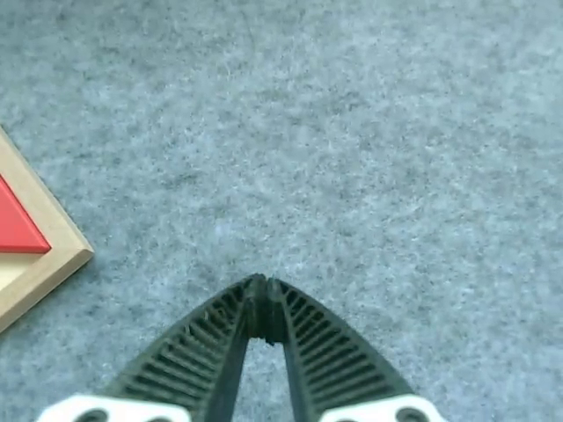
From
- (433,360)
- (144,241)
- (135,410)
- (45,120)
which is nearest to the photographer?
(135,410)

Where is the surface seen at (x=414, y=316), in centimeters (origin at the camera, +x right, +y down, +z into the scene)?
(4.5, 3.9, 14.5)

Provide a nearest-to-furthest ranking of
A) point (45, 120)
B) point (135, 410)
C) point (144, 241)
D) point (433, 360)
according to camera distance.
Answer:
point (135, 410) → point (433, 360) → point (144, 241) → point (45, 120)

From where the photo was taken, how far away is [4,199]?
0.546ft

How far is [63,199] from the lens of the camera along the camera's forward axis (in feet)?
0.573

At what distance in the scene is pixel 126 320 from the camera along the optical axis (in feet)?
0.505

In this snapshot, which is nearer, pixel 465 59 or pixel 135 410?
pixel 135 410

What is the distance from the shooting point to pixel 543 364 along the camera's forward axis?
0.447 ft

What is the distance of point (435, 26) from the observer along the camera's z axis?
7.50 inches

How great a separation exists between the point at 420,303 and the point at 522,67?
11.8 centimetres

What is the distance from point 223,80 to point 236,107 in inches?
0.67

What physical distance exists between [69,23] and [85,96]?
0.050 meters

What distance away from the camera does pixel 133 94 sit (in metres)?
0.191

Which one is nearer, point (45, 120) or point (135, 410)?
point (135, 410)

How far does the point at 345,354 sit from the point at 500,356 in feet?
0.259

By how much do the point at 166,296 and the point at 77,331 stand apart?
3.6 centimetres

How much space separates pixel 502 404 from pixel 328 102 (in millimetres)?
135

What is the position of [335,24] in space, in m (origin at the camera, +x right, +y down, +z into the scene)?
(0.022, -0.092, 0.196)

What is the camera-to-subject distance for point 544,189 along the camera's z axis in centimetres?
15.8

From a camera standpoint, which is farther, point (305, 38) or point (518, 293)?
point (305, 38)

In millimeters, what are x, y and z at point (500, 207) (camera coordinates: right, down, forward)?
(82, -2, 157)

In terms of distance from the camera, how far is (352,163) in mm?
169

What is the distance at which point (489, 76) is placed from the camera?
0.178m
